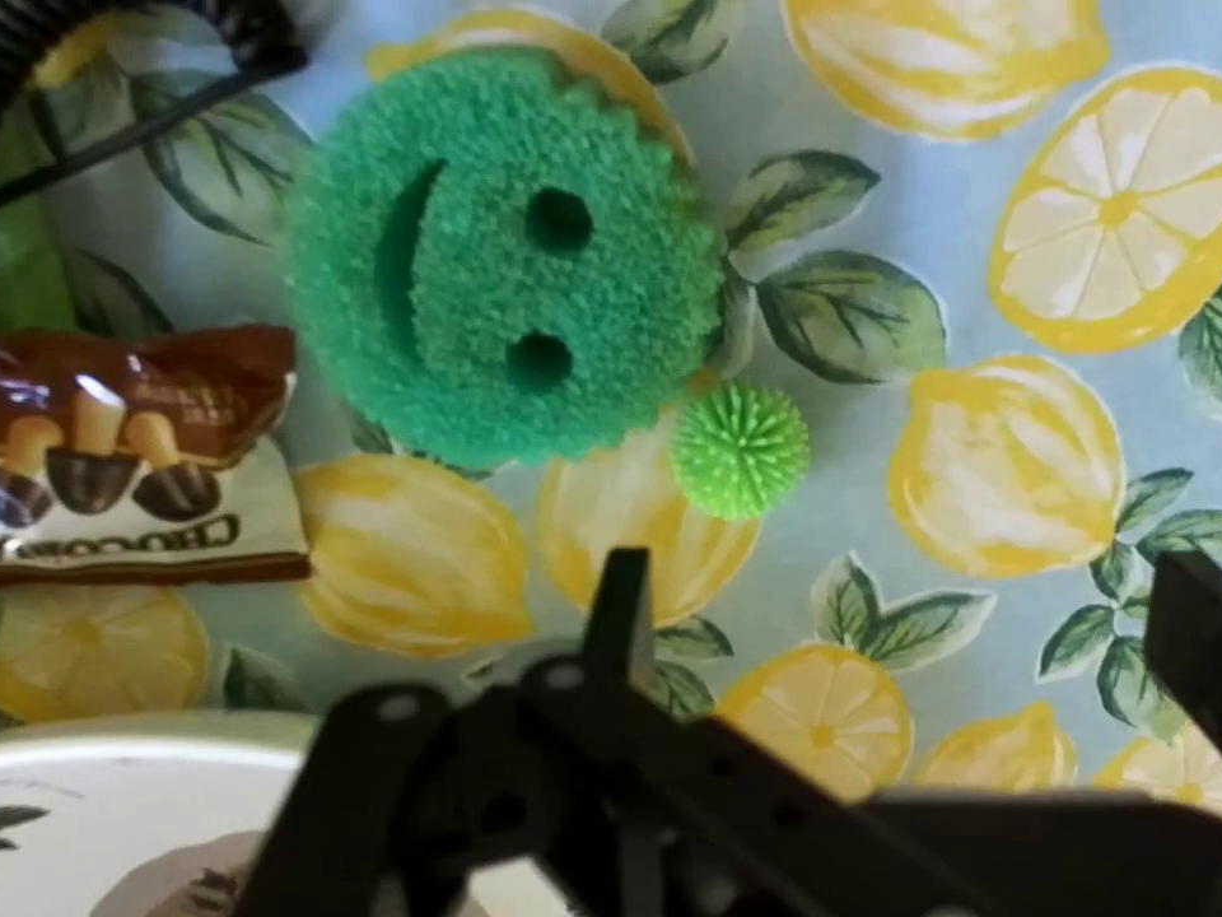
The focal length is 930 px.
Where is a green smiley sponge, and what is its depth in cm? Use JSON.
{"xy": [471, 280], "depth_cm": 21.3}
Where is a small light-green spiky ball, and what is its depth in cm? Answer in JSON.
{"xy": [742, 451], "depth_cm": 24.6}
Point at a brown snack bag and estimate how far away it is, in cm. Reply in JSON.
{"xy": [102, 447], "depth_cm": 23.5}
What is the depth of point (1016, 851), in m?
0.087
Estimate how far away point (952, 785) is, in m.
0.348
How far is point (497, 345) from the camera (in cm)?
22.2
